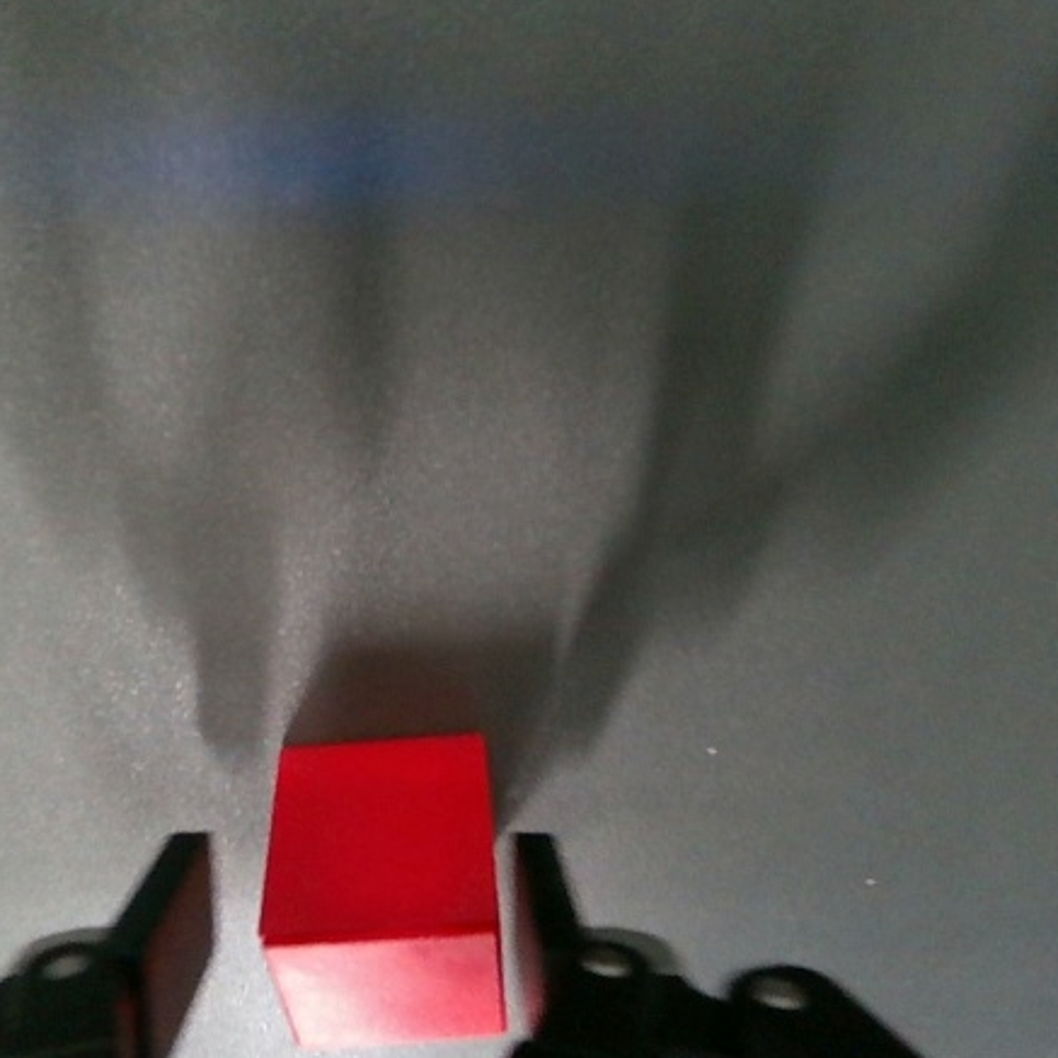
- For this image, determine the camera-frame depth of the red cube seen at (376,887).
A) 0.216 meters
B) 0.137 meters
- B
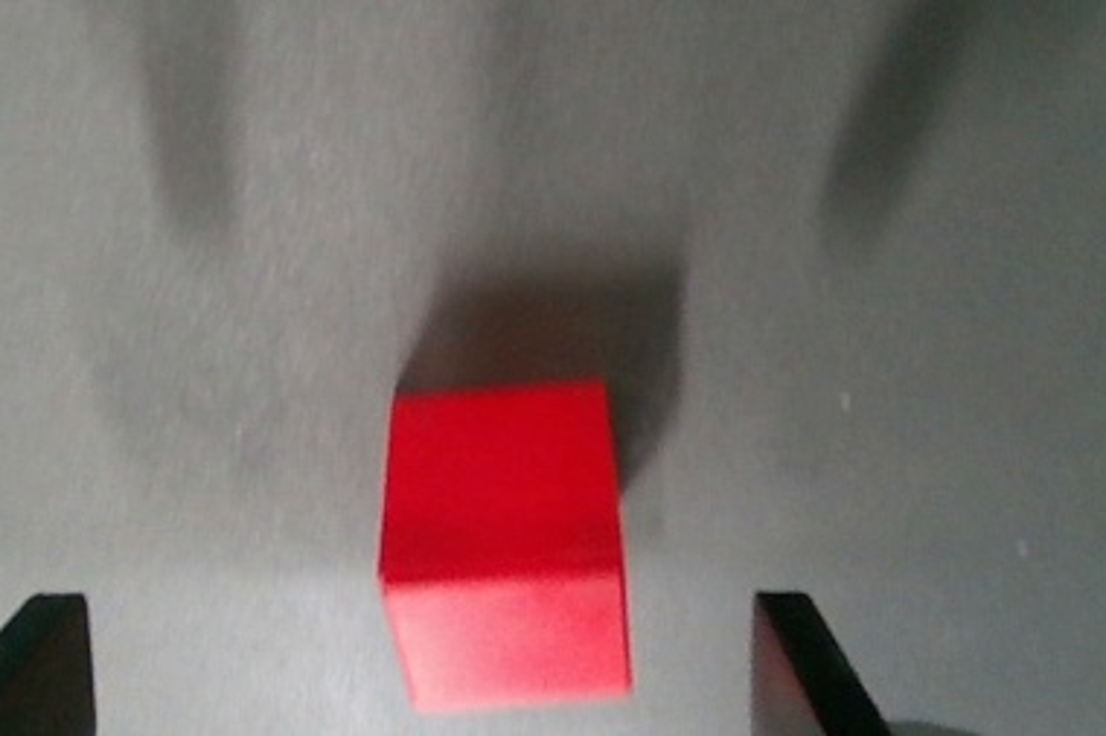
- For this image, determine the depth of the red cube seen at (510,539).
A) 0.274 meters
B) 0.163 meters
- B
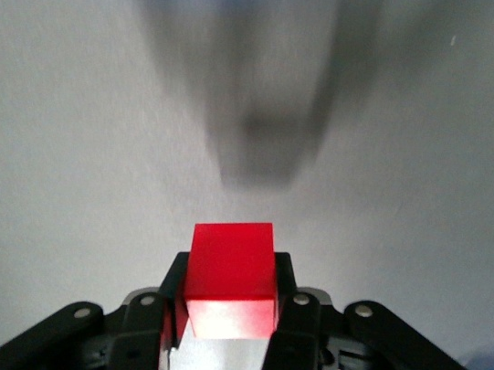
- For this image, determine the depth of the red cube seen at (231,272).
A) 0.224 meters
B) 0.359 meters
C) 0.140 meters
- C
